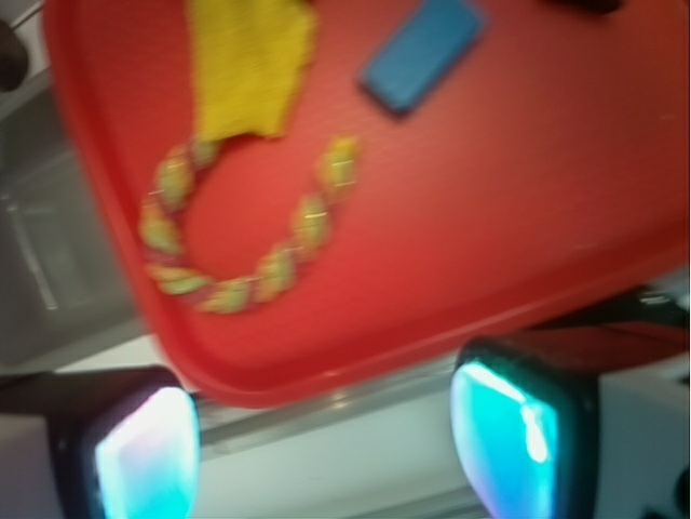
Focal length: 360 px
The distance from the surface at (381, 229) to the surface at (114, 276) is 16.1 cm.
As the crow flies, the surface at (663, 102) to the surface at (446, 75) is 11.9 cm.
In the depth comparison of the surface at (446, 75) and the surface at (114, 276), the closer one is the surface at (446, 75).
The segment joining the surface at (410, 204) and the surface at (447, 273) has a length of 4.1 cm.
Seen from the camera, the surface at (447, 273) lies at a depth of 19.0 cm.
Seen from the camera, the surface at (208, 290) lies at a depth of 19.7 cm.
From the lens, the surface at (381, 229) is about 19.2 cm away.
